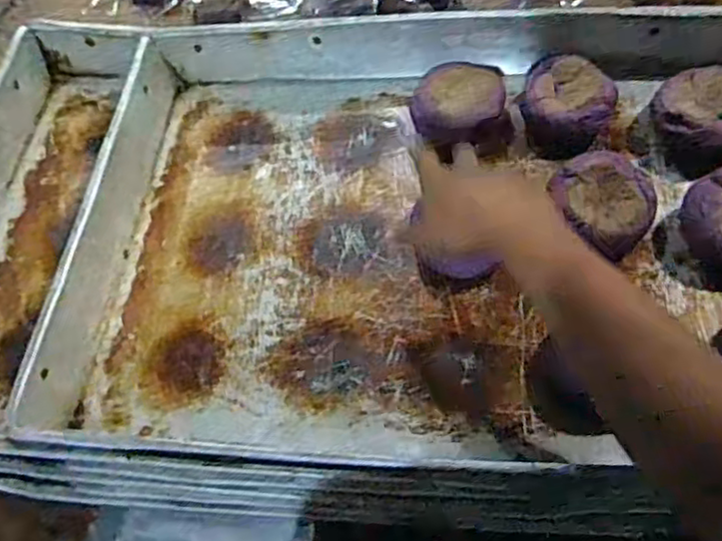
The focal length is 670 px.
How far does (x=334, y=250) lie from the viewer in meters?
0.589

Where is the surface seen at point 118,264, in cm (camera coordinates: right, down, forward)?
(-20.8, -0.5, 61.0)

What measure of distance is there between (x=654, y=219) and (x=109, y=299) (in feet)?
1.508

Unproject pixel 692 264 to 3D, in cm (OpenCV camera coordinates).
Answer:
(26.3, -0.6, 51.2)

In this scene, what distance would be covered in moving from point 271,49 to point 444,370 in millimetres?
363

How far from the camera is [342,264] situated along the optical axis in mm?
580

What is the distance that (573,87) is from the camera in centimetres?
58.2

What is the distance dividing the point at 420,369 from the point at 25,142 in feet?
1.486

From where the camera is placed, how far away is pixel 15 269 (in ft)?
2.054

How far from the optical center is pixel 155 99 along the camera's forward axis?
2.226 ft

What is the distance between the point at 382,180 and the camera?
2.024 ft

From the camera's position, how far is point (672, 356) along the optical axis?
33.7 cm

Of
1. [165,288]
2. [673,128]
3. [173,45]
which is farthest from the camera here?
[173,45]

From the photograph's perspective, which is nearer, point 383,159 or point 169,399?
point 169,399

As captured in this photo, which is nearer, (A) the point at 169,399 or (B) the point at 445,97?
(A) the point at 169,399

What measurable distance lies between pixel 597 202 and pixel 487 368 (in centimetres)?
16.0

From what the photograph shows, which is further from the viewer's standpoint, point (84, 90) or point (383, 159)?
point (84, 90)

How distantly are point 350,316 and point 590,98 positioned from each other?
0.905 ft

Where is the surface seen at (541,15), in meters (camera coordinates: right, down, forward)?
(0.162, -0.229, 0.603)

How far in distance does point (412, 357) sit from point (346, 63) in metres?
0.311

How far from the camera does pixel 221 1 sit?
1.108 metres

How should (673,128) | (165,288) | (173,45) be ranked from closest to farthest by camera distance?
(673,128) < (165,288) < (173,45)

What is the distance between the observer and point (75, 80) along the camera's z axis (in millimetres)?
729
